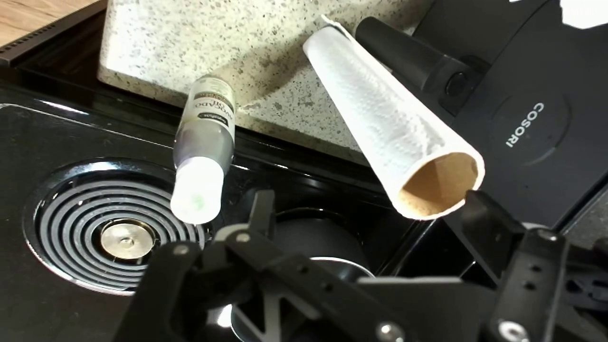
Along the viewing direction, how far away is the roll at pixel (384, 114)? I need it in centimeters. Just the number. 21
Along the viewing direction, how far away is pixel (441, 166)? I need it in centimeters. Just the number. 21
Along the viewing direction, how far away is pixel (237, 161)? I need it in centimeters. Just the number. 41
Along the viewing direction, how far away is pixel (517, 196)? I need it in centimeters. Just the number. 24
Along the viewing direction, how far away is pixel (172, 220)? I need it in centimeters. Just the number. 44
